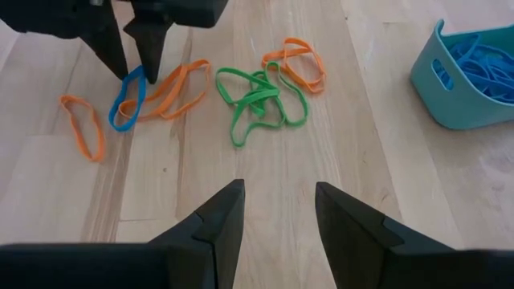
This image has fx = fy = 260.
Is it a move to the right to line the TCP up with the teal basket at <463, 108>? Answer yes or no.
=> yes
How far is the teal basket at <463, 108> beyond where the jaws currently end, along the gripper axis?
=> 12.9 centimeters forward.
